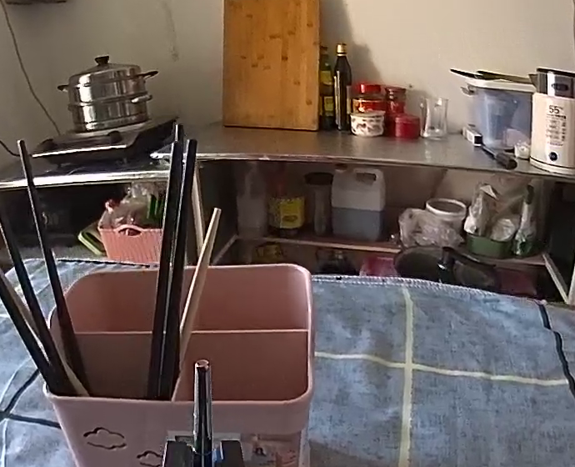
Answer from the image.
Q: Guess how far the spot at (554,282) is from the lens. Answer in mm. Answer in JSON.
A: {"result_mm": 1299}
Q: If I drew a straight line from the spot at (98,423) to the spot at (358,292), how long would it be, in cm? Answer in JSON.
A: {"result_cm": 35.8}
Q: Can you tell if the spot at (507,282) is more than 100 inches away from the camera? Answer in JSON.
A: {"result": false}
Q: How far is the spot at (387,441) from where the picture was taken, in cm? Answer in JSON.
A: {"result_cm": 34.6}
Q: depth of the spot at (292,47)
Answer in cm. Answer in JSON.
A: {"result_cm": 148.1}
